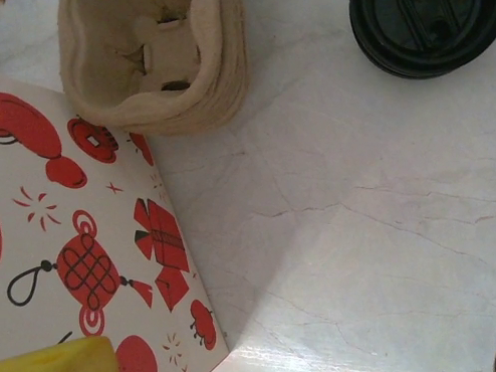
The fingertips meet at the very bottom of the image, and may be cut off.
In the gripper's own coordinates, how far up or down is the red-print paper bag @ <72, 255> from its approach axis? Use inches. You'd move 1.2 inches down.
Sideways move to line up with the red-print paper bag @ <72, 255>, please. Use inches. It comes to 4.3 inches left.
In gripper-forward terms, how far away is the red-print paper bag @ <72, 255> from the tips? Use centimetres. Around 9.0 centimetres forward.
